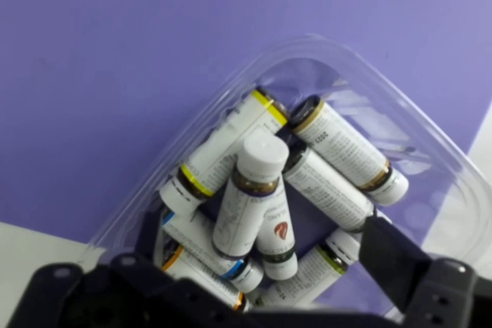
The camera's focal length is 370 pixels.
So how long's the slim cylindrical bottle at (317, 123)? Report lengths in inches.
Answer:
3.2 in, roughly.
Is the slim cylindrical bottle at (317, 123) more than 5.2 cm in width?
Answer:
nope
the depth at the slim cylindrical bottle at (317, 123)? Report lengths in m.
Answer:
That's 0.205 m.
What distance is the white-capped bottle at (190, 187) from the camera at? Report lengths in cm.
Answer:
Approximately 19.5 cm.
